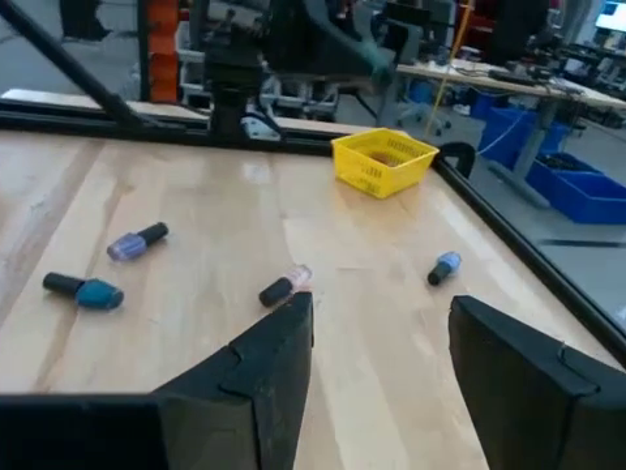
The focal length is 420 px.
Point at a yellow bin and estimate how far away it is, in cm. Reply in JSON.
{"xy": [371, 174], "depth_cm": 59.4}
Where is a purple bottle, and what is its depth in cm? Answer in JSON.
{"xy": [131, 246], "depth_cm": 39.6}
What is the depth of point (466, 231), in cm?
57.5
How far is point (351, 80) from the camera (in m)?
0.29
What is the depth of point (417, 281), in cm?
45.7
